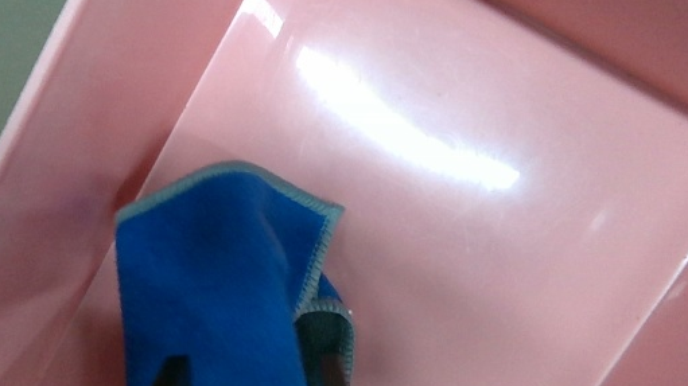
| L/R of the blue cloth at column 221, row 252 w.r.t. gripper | left |
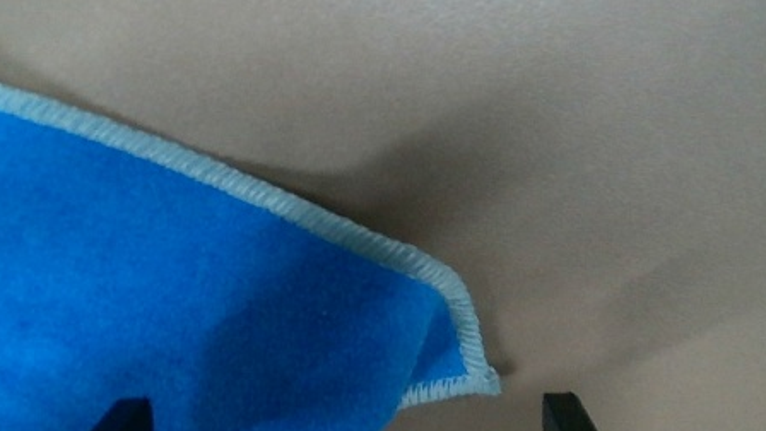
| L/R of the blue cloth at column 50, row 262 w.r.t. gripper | left |
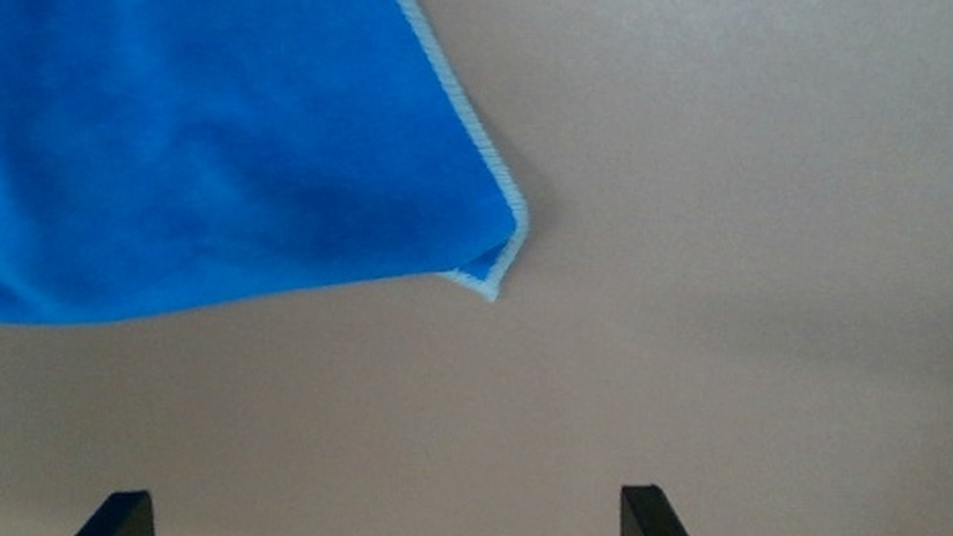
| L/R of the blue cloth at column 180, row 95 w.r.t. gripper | left |
